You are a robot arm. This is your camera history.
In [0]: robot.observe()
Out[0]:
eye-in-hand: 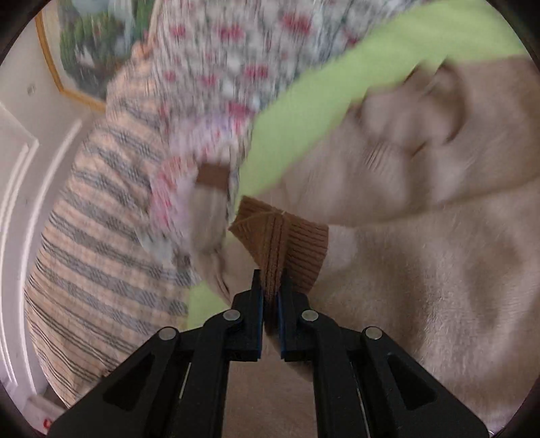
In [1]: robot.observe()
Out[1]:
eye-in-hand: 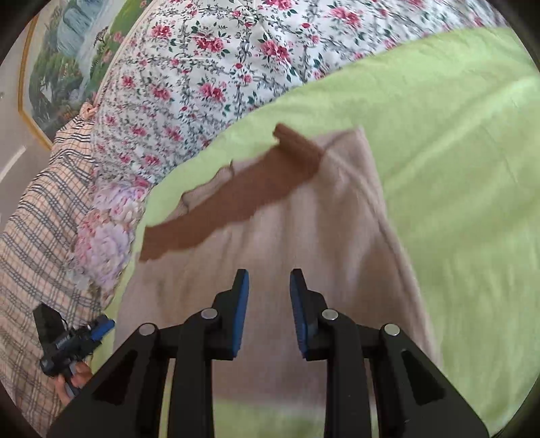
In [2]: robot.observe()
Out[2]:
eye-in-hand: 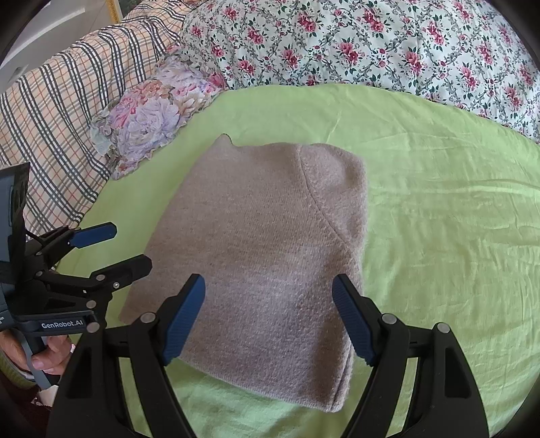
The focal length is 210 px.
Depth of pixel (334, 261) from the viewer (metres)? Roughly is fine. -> 0.15
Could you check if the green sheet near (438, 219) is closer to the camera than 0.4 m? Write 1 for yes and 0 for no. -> 1
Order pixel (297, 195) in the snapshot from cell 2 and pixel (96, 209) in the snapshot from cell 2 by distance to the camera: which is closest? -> pixel (297, 195) in the snapshot from cell 2
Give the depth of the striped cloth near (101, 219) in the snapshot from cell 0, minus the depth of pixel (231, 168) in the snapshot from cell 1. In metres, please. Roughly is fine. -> 0.10
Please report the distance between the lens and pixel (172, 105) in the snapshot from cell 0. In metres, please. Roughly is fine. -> 0.48
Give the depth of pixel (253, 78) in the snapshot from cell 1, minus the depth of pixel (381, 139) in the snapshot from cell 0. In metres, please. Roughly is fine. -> 0.13
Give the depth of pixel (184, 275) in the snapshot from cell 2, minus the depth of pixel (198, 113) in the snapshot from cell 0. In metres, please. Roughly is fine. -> -0.32
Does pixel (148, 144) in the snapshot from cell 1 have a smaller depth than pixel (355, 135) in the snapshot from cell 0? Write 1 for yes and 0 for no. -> 0
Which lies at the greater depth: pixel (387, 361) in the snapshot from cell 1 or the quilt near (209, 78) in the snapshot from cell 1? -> quilt near (209, 78) in the snapshot from cell 1
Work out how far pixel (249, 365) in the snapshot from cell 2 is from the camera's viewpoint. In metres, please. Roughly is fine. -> 0.13
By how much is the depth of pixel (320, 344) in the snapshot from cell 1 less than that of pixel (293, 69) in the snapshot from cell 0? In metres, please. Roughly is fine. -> 0.23
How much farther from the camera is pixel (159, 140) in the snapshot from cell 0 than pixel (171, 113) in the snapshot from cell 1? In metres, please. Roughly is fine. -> 0.14
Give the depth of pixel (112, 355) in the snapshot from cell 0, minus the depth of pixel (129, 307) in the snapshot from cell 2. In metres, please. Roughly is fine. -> 0.15
